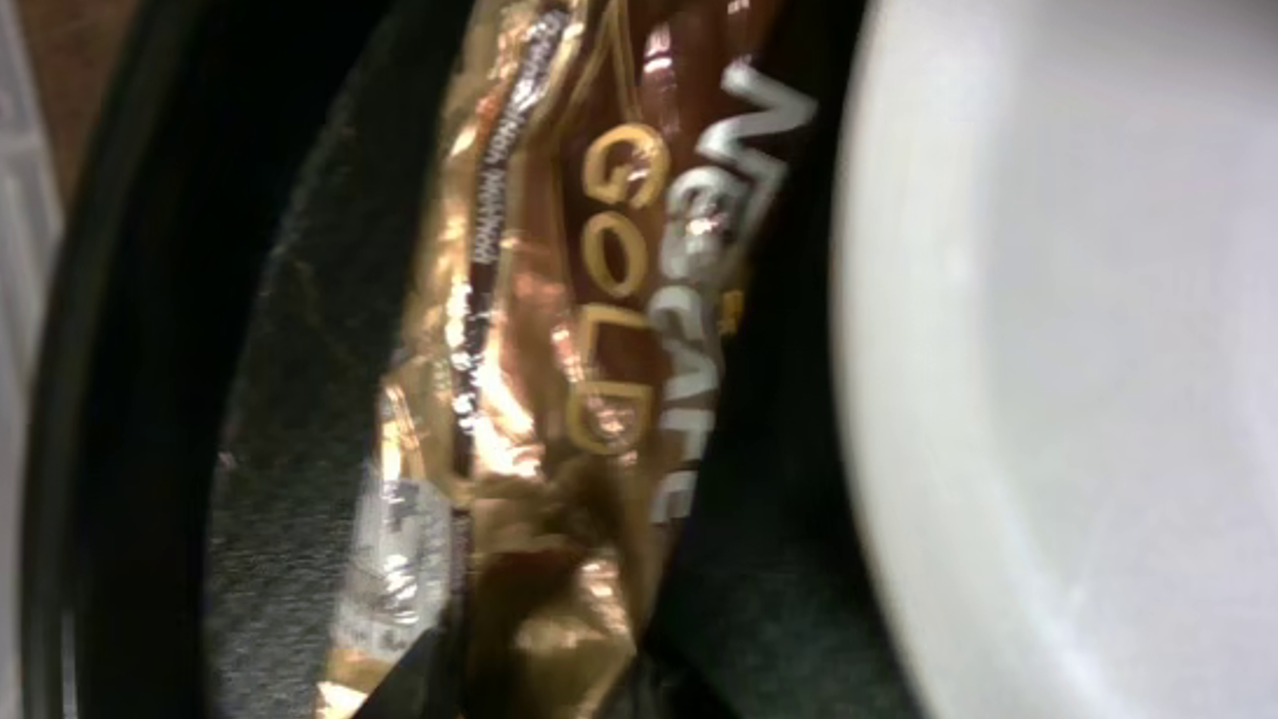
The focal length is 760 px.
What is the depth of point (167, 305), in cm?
10.2
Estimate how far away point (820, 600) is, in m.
0.10
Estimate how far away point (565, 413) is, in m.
0.08
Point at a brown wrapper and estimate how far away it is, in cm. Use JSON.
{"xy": [626, 118], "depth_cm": 7.6}
